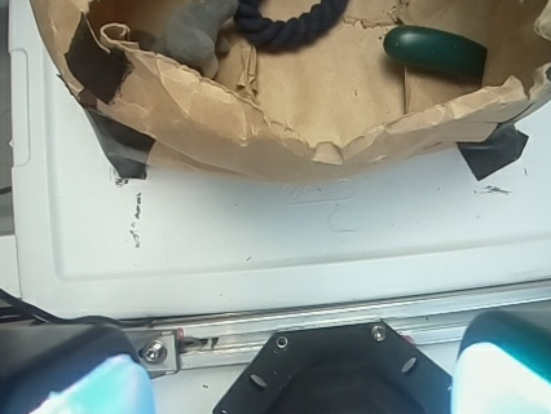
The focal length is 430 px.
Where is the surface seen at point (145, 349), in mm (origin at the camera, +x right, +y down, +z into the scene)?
(-84, 92, 274)

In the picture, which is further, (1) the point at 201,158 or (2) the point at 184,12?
(2) the point at 184,12

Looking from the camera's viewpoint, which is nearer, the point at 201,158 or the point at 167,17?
the point at 201,158

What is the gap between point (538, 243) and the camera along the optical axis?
0.895ft

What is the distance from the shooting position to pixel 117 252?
0.28 metres

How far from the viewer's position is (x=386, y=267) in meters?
0.28

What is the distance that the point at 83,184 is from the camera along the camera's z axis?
28.8 centimetres

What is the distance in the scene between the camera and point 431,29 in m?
0.26

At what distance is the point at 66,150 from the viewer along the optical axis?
290 millimetres

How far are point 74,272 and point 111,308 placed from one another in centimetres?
3.5

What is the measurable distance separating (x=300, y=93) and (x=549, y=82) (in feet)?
0.53

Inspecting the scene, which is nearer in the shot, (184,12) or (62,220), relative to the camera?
(184,12)

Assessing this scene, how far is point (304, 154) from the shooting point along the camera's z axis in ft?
0.48

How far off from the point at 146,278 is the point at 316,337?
11.6cm

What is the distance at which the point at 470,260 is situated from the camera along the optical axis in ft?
0.90

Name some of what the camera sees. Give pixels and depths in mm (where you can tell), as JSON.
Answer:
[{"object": "pickle", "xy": [435, 52], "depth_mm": 254}, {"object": "metal rail", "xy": [409, 304], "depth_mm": 273}, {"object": "black mount", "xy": [331, 404]}, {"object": "white plastic lid", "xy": [318, 236], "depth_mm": 279}]

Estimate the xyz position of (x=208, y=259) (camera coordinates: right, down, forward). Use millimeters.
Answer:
(-44, 34, 281)

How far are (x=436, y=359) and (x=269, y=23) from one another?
242mm
